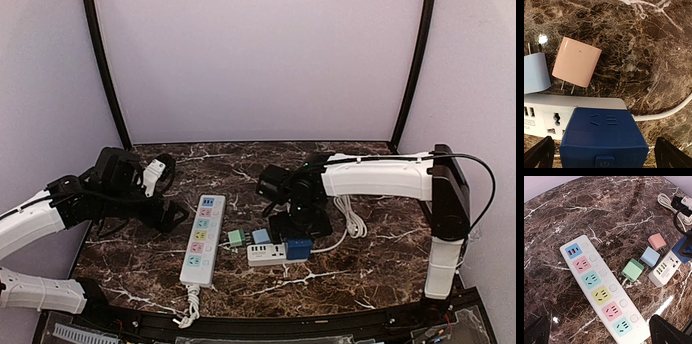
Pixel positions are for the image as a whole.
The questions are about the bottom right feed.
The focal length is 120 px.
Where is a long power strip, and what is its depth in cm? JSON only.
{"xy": [601, 293], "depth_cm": 25.4}
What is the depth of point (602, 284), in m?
0.26
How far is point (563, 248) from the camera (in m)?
0.29
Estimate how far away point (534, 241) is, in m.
0.34
